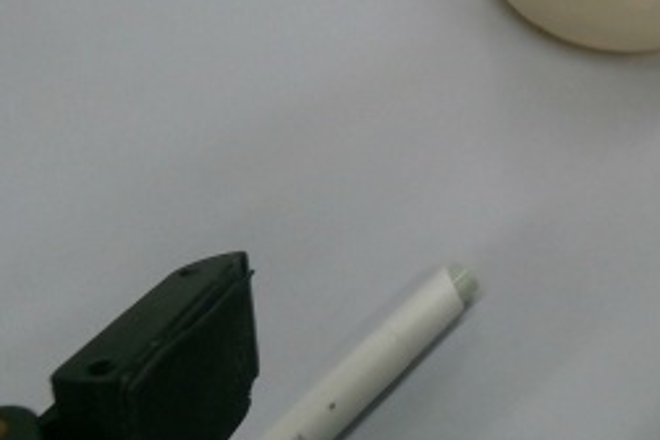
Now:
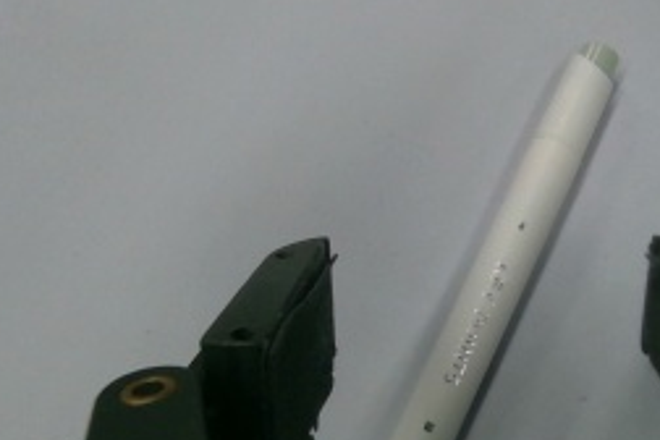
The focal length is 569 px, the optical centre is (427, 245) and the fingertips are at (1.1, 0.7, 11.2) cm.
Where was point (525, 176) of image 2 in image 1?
[355, 360]
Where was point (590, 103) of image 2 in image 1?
[436, 316]
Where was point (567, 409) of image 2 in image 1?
out of view
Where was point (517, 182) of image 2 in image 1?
[347, 361]
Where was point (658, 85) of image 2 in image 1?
[501, 320]
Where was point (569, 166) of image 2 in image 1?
[399, 362]
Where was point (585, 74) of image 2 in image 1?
[441, 291]
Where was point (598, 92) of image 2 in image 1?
[446, 310]
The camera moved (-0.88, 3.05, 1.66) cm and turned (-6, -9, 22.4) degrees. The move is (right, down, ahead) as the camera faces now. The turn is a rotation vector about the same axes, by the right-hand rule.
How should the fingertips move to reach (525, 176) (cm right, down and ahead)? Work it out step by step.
In image 1: (355, 360)
Lens distortion: small
Without the rotation = (355, 360) rotated by (6, 9, -22.4) degrees = (480, 301)
Parallax in y = 301 - 176 = 125 px
Pixels from centre = 301 - 245 = 56 px
Depth = (focal length * move down - pixels from centre * move ahead) / parallax = (569 * 3.05 - 56 * 1.66) / 125 = (1735.45 - 92.96) / 125 = 1642.49 / 125 = 13.1 cm
Right of the camera = (x - centre x) * depth / focal length = (525 - 427) * 13.1 / 569 = 2.3 cm
Down from the camera = (y - centre y) * depth / focal length = (176 - 245) * 13.1 / 569 = -1.6 cm
From the fingertips = (right, down, depth) - fingertips = (2.3, -1.6, 13.1) - (1.1, 0.7, 11.2) = (1.2, -2.3, 1.9) cm
If I closed now, would that point be between the fingertips? no
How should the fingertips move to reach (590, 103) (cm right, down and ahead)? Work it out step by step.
In image 1: (436, 316)
Lens distortion: small
Without the rotation = (436, 316) rotated by (6, 9, -22.4) degrees = (539, 232)
Parallax in y = 232 - 103 = 129 px
Pixels from centre = 232 - 245 = -13 px
Depth = (focal length * move down - pixels from centre * move ahead) / parallax = (569 * 3.05 - (-13) * 1.66) / 129 = (1735.45 - (-21.58)) / 129 = 1757.03 / 129 = 13.6 cm
Right of the camera = (x - centre x) * depth / focal length = (590 - 427) * 13.6 / 569 = 3.9 cm
Down from the camera = (y - centre y) * depth / focal length = (103 - 245) * 13.6 / 569 = -3.4 cm
From the fingertips = (right, down, depth) - fingertips = (3.9, -3.4, 13.6) - (1.1, 0.7, 11.2) = (2.8, -4.1, 2.4) cm
If I closed now, would that point be between the fingertips? no
